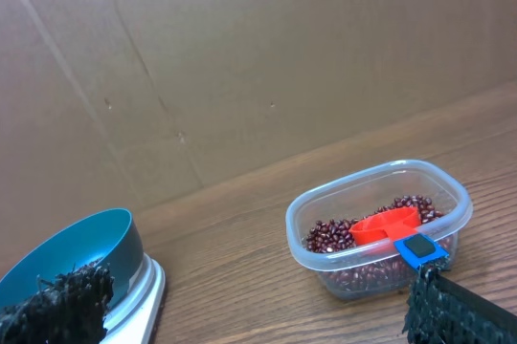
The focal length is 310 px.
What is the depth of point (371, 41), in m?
0.54
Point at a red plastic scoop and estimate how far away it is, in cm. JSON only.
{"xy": [395, 230], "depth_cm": 24.6}
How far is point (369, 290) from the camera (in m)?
0.27
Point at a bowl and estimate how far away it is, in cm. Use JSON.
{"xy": [102, 237], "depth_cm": 44.1}
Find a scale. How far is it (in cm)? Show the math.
Pixel: (129, 320)
Edge pixels: (123, 298), (159, 312)
Apparent size = sqrt((159 - 123)^2 + (312 - 298)^2) = 39 px
Physical size: about 4.3 cm
Distance = focal length * physical size / apparent size = 310 * 4.3 / 39 = 34.2 cm
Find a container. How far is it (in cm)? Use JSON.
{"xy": [362, 271], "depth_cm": 25.6}
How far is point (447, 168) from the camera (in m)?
0.41
